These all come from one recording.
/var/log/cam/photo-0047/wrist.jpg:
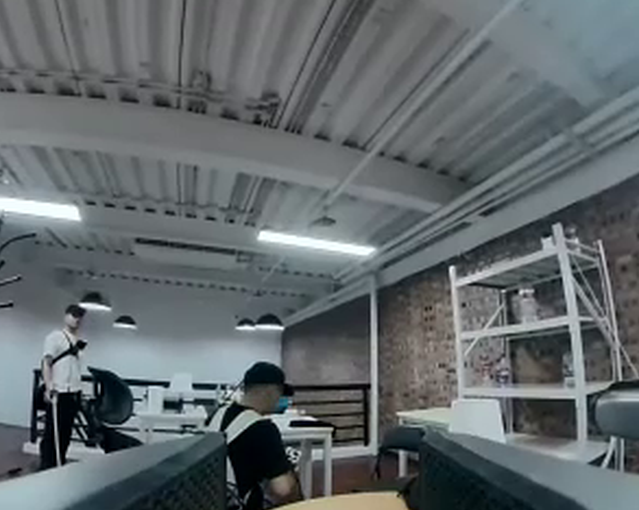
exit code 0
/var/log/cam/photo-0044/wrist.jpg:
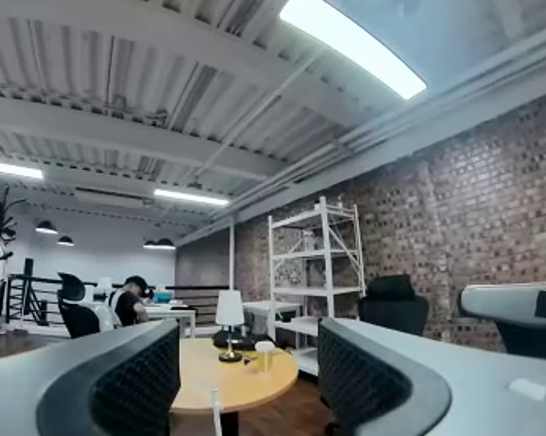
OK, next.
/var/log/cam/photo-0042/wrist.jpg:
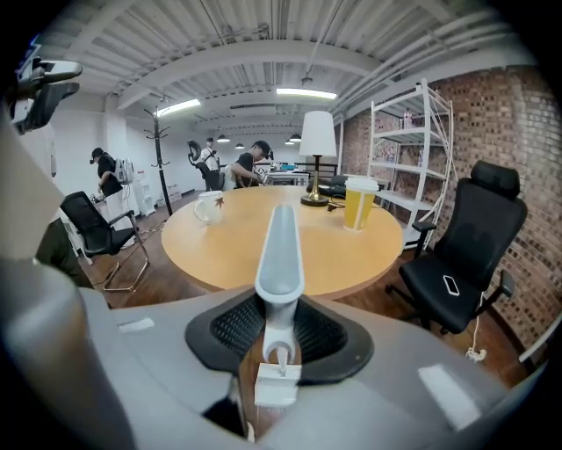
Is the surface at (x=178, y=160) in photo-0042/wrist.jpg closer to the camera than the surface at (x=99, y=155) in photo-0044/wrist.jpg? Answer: nope
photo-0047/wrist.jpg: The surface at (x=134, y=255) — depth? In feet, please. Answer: 15.0ft
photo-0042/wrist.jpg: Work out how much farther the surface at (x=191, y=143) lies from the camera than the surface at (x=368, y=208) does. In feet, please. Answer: 1.8ft
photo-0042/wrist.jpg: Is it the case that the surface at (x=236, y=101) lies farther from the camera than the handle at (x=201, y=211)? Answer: yep
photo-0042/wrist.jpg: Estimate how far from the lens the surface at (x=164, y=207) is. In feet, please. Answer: 9.5ft
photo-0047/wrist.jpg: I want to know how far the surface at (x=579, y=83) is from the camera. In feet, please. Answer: 4.9ft
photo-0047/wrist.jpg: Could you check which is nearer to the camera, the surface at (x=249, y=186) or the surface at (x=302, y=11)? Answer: the surface at (x=302, y=11)
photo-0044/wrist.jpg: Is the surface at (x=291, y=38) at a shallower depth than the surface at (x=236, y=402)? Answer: nope
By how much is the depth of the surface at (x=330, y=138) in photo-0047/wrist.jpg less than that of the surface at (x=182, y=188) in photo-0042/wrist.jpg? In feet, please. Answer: 4.9ft
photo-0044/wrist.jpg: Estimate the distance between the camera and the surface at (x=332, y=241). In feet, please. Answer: 9.7ft
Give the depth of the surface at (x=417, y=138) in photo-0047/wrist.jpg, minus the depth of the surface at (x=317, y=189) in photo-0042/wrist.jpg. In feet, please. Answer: 6.3ft
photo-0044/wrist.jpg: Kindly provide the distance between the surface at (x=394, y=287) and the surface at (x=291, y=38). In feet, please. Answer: 6.4ft
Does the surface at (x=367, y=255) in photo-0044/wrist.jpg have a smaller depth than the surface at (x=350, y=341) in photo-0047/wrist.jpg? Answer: yep
